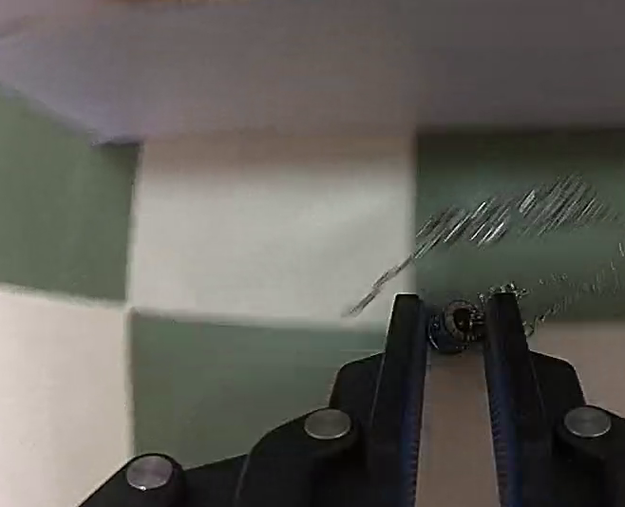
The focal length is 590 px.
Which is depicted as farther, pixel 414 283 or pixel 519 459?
pixel 414 283

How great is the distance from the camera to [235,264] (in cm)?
14.7

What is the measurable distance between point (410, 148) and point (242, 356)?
2.61 inches

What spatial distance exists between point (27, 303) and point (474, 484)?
0.444 feet

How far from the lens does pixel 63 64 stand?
0.336 feet

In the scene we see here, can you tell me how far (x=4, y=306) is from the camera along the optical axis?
168mm

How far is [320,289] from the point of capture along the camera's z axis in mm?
141

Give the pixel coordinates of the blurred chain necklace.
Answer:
(523,222)

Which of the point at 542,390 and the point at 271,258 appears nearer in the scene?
the point at 542,390

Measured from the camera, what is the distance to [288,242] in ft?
0.472

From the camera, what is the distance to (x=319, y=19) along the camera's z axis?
3.20 inches

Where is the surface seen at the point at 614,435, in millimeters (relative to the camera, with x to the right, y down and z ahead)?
(40, 27, 72)

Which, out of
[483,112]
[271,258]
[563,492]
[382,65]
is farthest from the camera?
[271,258]

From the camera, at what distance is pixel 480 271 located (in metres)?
0.131

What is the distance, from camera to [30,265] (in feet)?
0.543

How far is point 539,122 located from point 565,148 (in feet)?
0.035

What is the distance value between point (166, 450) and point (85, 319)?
42 millimetres

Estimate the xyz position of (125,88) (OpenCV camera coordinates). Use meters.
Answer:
(-0.041, -0.033, 0.116)

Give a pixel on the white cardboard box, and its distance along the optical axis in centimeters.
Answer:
(409, 75), 10.2 centimeters
